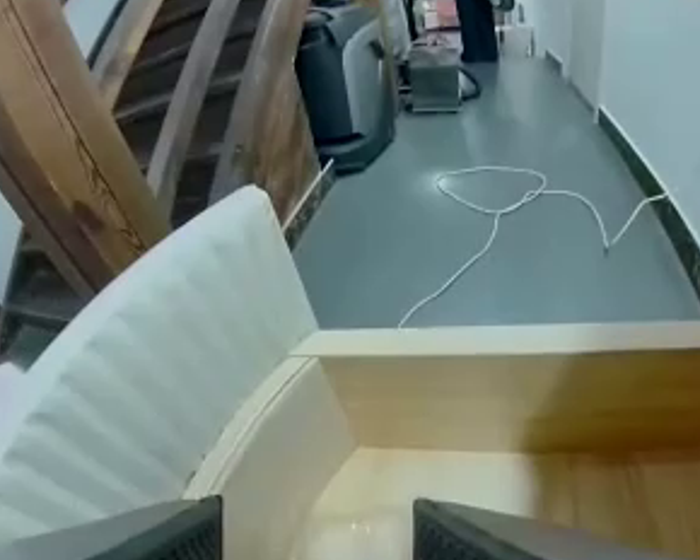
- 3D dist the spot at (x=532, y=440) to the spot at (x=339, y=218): 133.2 cm
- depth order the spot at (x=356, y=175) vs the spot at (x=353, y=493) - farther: The spot at (x=356, y=175)
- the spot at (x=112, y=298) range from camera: 9.9 cm
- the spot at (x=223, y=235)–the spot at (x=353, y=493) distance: 17.1 cm
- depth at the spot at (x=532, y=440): 19.2 cm
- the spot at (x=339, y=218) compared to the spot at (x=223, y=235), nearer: The spot at (x=223, y=235)
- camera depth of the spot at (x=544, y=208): 127.4 cm
